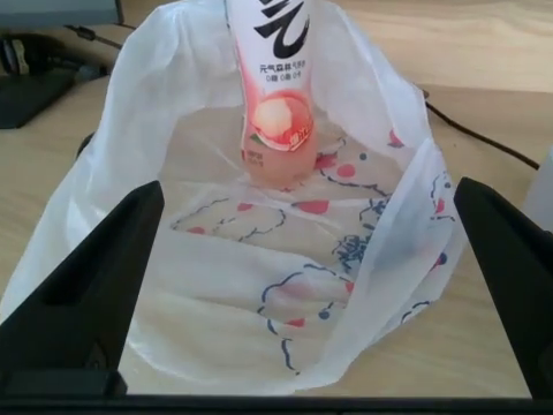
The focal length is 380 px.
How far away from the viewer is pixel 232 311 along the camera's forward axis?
0.221 metres

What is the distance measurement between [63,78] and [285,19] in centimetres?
46.6

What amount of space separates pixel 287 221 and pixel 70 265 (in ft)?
0.697

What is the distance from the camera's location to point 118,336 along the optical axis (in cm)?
9.0

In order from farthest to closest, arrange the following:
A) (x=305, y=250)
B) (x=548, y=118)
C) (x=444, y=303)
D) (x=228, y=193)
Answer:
(x=548, y=118) → (x=228, y=193) → (x=305, y=250) → (x=444, y=303)

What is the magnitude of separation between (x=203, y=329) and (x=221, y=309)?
1.8 cm

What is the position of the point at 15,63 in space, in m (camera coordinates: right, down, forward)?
(-0.411, -0.227, 0.605)

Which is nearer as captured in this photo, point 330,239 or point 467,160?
point 330,239

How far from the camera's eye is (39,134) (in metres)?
0.461

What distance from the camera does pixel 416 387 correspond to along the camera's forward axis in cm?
18.9

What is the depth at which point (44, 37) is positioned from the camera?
0.616 meters

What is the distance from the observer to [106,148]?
0.253 meters

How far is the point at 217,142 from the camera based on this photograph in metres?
0.379

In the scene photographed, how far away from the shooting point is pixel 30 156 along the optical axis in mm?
418

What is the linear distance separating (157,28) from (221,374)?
278 millimetres

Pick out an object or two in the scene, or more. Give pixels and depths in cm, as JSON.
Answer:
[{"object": "bottle", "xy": [277, 85], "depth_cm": 27.9}]

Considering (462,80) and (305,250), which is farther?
(462,80)

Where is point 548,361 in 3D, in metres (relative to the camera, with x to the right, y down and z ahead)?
(0.057, 0.032, 0.078)
